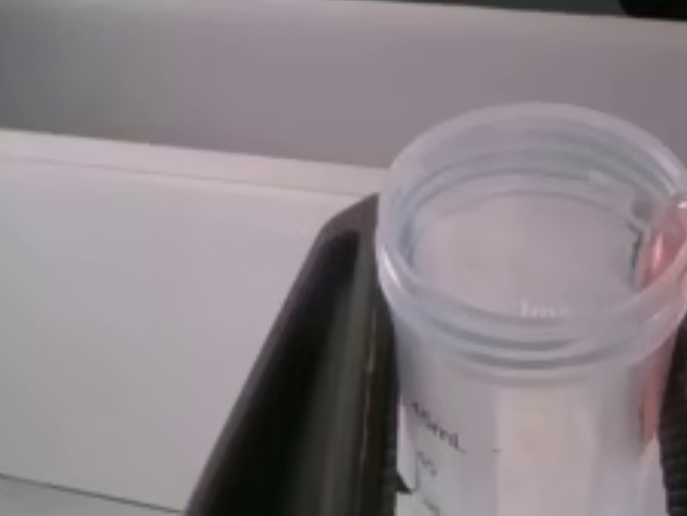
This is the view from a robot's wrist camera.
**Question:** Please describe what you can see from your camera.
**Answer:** A clear plastic container with a threaded rim and printed volume markings stands in front of the camera, with something reddish at its right side. Dark gripper parts are visible beside it. Behind them are plain white and grey surfaces.

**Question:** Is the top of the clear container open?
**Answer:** Yes, it has no lid on it.

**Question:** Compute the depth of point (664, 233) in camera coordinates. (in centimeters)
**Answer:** 10.7 cm

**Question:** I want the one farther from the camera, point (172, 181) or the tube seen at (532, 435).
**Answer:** point (172, 181)

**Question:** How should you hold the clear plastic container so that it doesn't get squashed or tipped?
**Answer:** Gently and upright.

